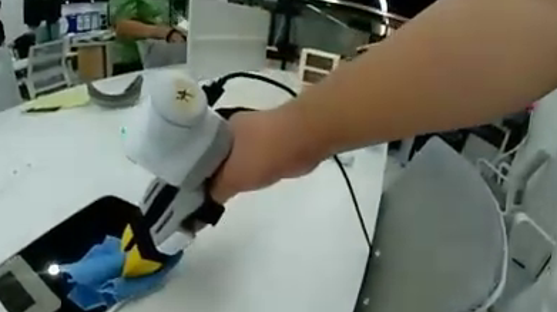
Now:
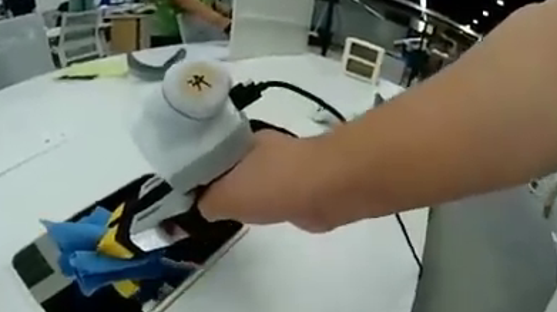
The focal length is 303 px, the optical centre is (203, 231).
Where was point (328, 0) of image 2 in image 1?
[284, 13]
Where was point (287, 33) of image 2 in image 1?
[244, 50]
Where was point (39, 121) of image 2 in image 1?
[9, 153]
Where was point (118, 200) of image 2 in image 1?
[81, 219]
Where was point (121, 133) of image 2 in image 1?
[84, 159]
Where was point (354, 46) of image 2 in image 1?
[309, 56]
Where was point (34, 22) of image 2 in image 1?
[2, 54]
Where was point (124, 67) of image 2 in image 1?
[86, 97]
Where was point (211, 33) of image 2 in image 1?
[172, 57]
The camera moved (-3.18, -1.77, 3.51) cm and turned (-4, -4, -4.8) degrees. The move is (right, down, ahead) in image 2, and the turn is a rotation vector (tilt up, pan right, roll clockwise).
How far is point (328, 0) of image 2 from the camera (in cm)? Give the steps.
Same point in image 1: (284, 13)
Lens distortion: too large to triangulate
Estimated depth ≈ 146.2 cm
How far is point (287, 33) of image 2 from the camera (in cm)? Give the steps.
Same point in image 1: (244, 50)
Lens distortion: too large to triangulate
Estimated depth ≈ 119.7 cm
